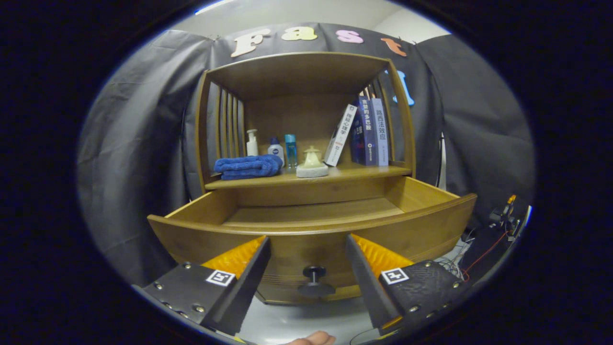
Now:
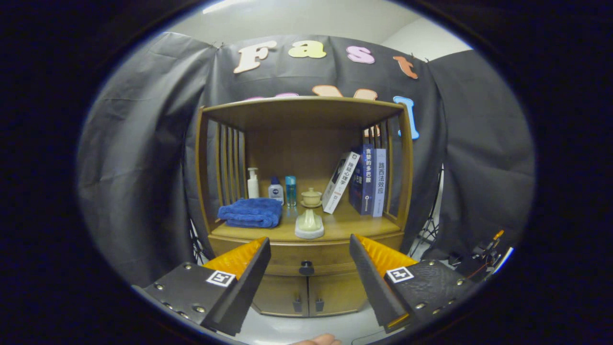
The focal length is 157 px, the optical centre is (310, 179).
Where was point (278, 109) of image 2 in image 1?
[276, 67]
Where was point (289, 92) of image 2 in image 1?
hidden
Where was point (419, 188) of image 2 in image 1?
[422, 153]
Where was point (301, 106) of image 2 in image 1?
[297, 62]
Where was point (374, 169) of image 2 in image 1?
[373, 117]
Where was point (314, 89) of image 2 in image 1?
hidden
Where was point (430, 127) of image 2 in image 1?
[424, 96]
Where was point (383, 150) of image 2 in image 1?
[378, 100]
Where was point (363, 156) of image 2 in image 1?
[360, 107]
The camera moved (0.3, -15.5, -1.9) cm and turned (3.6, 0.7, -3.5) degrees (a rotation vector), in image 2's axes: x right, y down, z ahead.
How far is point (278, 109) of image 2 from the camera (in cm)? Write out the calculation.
In image 1: (276, 67)
Lens distortion: too large to triangulate
Depth by eye: about 39.8 cm
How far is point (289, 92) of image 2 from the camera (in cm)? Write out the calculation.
In image 1: hidden, so can't triangulate
Depth by eye: about 72.5 cm
